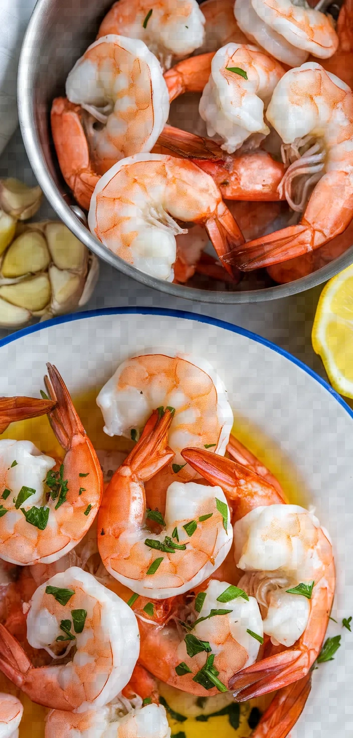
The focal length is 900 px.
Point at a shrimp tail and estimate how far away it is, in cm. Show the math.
Pixel: (233, 480)
Opposite edges: (183, 449), (280, 503)
Apparent span = sqrt((280 - 183)^2 + (503 - 449)^2) = 111 px
True span ≈ 4.0 cm
Distance = focal length * true span / apparent span = 900 * 4.0 / 111 = 32.4 cm
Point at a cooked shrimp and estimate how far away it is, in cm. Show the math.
Pixel: (275, 570)
Opposite edges: (243, 467), (301, 677)
Apparent span = sqrt((301 - 243)^2 + (677 - 467)^2) = 218 px
True span ≈ 7.8 cm
Distance = focal length * true span / apparent span = 900 * 7.8 / 218 = 32.2 cm
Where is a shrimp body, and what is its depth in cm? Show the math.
Pixel: (157, 211)
Opposite edges: (91, 205), (234, 220)
Apparent span = sqrt((234 - 91)^2 + (220 - 205)^2) = 144 px
True span ≈ 4.9 cm
Distance = focal length * true span / apparent span = 900 * 4.9 / 144 = 30.6 cm
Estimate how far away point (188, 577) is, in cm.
31.2
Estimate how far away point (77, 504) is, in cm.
31.7
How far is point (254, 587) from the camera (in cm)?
33.2
